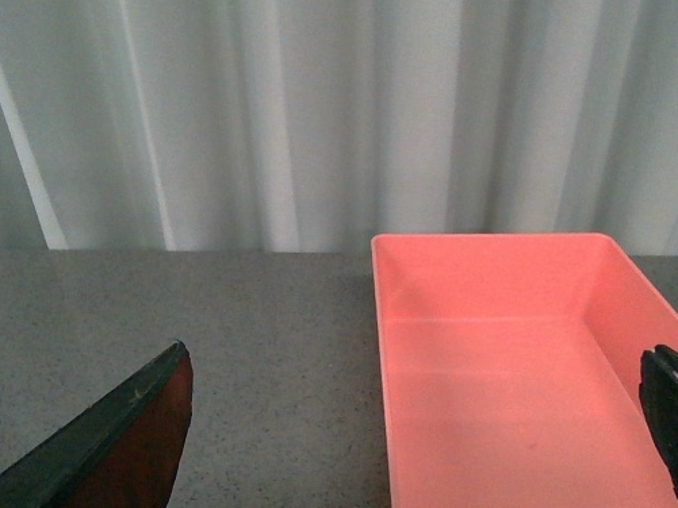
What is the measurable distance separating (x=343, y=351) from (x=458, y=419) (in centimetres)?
13.3

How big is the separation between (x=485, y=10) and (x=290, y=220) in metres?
0.338

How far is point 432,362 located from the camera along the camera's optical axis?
52.3 cm

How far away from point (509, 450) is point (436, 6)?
439 mm

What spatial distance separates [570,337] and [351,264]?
27.0 centimetres

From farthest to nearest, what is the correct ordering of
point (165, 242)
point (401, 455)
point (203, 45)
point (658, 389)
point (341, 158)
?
1. point (165, 242)
2. point (341, 158)
3. point (203, 45)
4. point (401, 455)
5. point (658, 389)

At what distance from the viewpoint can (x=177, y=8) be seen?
1.901 ft

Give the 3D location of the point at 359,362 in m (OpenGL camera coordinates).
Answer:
(0.020, -0.105, -0.525)

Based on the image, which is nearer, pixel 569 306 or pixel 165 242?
pixel 569 306

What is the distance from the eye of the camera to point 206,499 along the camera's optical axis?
408 mm

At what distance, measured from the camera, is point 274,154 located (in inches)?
25.66

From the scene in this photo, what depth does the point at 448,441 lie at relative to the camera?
17.48 inches

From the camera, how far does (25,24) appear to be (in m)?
0.588

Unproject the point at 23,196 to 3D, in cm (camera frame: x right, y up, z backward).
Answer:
(-41.6, 7.6, -72.3)

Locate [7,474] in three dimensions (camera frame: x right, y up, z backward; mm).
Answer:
(-42, -28, -70)

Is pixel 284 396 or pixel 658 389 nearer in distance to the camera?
pixel 658 389

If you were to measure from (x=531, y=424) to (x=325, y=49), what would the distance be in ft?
1.429

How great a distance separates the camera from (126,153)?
690 millimetres

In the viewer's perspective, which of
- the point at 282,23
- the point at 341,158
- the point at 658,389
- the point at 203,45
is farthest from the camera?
the point at 341,158

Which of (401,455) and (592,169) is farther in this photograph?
(592,169)

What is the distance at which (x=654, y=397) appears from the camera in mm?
93

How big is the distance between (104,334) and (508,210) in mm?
501

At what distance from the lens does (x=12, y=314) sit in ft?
2.017
